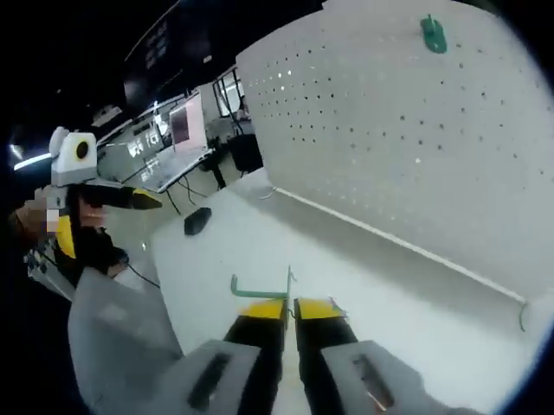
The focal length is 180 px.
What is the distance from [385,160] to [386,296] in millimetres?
188

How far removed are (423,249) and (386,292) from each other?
0.10m

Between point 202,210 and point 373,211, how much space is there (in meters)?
0.41

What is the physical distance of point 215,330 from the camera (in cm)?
21.5

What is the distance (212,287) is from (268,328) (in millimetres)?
261

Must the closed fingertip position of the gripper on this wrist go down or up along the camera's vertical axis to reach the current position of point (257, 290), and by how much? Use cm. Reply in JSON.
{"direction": "down", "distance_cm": 6.7}

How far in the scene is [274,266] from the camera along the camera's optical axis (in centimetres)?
29.7

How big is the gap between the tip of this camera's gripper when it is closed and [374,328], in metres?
0.14

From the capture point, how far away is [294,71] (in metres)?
0.23

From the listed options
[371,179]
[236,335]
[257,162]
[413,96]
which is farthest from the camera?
[257,162]

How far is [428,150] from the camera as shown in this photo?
0.16 m

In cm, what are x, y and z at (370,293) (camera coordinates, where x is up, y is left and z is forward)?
(-11.4, -11.5, 22.0)

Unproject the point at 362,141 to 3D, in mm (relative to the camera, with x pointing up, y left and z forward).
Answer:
(100, -103, 230)

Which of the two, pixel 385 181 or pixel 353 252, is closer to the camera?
pixel 385 181

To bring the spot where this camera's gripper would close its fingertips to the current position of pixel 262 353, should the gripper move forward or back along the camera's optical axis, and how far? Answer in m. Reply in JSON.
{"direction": "back", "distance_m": 0.076}

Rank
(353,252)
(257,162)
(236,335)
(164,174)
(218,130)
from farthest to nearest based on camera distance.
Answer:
1. (218,130)
2. (257,162)
3. (164,174)
4. (353,252)
5. (236,335)

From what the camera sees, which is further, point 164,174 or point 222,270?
point 164,174

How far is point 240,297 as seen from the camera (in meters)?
0.26

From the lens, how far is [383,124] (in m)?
0.19

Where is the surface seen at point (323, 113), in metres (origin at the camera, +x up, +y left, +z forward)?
(0.153, -0.053, 0.251)

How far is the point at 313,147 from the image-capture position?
0.31 m

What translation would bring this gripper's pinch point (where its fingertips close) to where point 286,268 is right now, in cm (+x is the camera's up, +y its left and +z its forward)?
(-3.7, 1.6, 16.3)

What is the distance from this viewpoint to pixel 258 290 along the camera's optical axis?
0.27 meters

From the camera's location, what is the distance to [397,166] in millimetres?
209

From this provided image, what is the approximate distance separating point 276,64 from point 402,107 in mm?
226

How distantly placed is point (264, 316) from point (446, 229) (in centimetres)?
26.0

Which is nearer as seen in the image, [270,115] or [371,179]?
[371,179]
